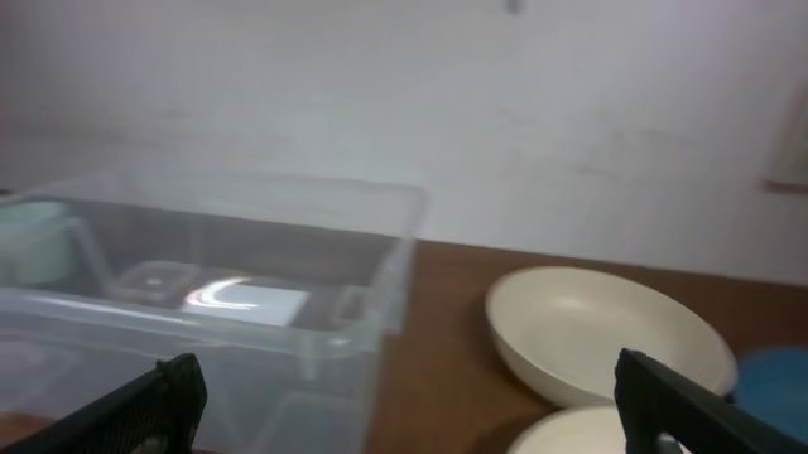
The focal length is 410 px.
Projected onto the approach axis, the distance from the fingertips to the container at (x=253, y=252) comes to 0.369 meters.
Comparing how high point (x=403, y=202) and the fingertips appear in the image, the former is higher.
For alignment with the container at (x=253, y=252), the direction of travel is left.
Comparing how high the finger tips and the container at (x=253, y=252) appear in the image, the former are lower.
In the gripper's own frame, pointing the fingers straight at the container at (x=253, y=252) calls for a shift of 0.183 meters to the left and 0.168 meters down.
